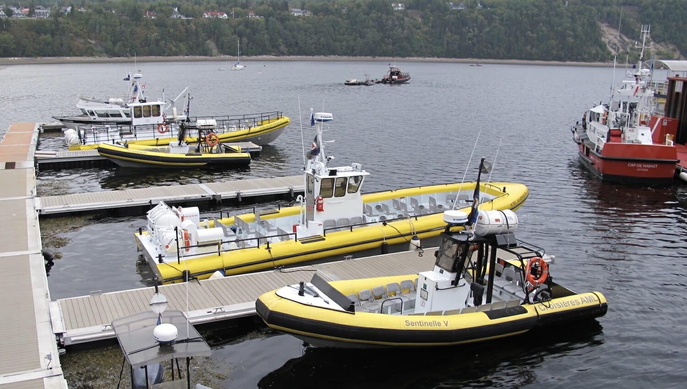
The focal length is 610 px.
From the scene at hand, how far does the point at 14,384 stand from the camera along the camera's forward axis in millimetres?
10117

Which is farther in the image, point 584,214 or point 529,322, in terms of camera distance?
point 584,214

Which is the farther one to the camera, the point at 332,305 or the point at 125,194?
the point at 125,194

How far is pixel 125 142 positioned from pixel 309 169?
1797 centimetres

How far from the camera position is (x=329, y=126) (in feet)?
157

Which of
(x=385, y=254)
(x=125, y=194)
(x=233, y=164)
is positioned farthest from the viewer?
(x=233, y=164)

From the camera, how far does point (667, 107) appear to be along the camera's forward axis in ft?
124

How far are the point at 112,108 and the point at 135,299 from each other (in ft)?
95.7

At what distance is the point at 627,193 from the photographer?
2797cm

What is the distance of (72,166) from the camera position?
31.1m

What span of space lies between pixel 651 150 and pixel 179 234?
76.6 ft

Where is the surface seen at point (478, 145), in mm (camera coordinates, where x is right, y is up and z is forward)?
(9111, 3268, 40750)

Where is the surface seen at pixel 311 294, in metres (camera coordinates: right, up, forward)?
(-0.63, -1.99, 12.01)

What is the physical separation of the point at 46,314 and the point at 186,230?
12.8 feet

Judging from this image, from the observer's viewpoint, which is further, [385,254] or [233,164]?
[233,164]

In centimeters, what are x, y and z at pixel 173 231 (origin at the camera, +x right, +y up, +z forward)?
(-434, -94, 1548)

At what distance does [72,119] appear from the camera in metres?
40.1

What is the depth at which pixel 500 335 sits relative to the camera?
1249cm

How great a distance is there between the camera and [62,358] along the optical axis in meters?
11.6

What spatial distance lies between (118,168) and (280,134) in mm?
12421

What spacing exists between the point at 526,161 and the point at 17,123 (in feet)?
118

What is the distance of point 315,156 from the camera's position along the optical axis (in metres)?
17.3

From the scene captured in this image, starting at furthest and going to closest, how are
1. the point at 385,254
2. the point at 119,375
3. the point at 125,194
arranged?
1. the point at 125,194
2. the point at 385,254
3. the point at 119,375
